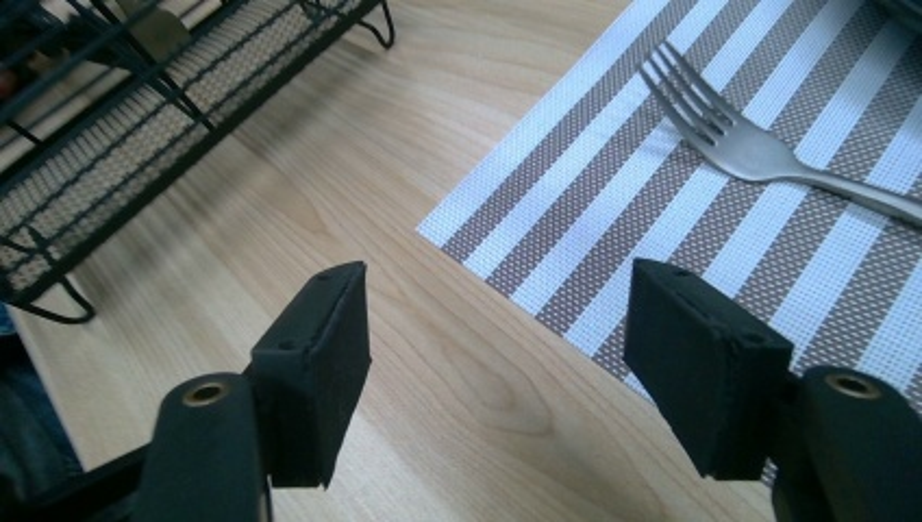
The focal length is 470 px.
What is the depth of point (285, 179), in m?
0.216
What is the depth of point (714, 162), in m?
0.169
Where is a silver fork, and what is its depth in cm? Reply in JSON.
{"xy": [738, 146], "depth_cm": 17.0}
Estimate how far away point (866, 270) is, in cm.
14.1
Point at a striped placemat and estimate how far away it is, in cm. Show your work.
Position in the image: (590, 194)
Endpoints: (440, 205), (853, 205)
Span in the image = 853 - 440 = 413 px
Actual span ≈ 14.0 cm
Distance from the camera = focal length · actual span / span in the image = 470 · 14.0 / 413 = 15.9 cm
